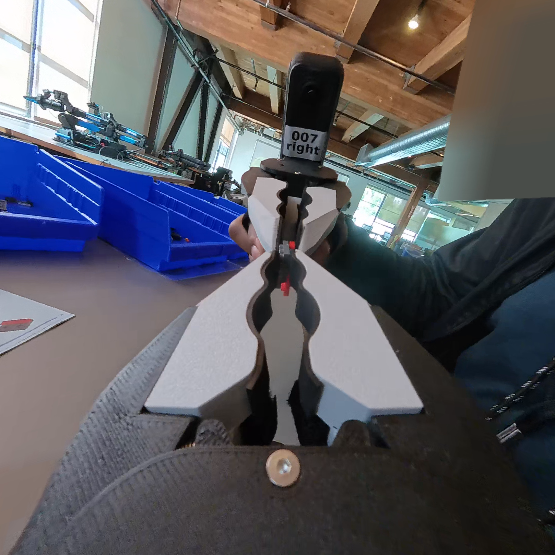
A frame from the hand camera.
How far is pixel (115, 197) to pixel (361, 257) (millimetres)? Number only.
397
Of pixel (497, 293) and pixel (545, 495), which lies nearer to the camera?
pixel (545, 495)
How far does the camera sit from pixel (103, 46) (millimetres)? Number only.
3629
Is pixel (299, 428) located more distant from the camera compared to pixel (361, 257)?
no
Distance of pixel (28, 29) from the lens (millimetres)? Number only.
2764
Compute the depth of pixel (115, 197) in camera coordinates. I need it in millimetres. Number only.
454
Please give distance of pixel (545, 495) from pixel (299, 428). I need it in millimetres. Number only.
164
